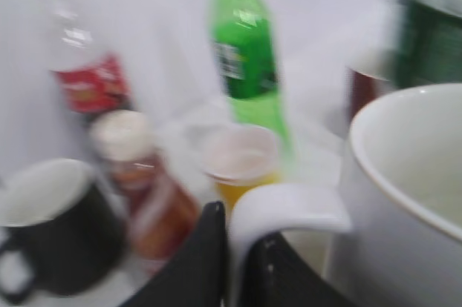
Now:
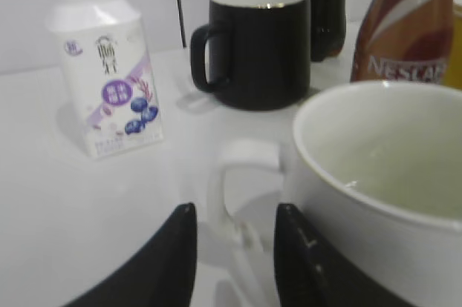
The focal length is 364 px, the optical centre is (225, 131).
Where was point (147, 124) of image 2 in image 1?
out of view
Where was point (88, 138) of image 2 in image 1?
out of view
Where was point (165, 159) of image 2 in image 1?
out of view
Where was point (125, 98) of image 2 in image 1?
out of view
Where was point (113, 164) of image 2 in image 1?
out of view
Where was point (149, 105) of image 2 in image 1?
out of view
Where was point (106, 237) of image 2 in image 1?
out of view
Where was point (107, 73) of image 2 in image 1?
out of view
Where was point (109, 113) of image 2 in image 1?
out of view
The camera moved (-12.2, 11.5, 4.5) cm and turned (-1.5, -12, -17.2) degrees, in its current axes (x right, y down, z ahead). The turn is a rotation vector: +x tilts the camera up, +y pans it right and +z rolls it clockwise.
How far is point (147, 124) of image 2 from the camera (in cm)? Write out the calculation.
Match in image 1: out of view, so can't triangulate
Depth ≈ 25.9 cm
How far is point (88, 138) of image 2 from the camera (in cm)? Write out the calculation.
Match in image 1: out of view, so can't triangulate
Depth ≈ 24.6 cm
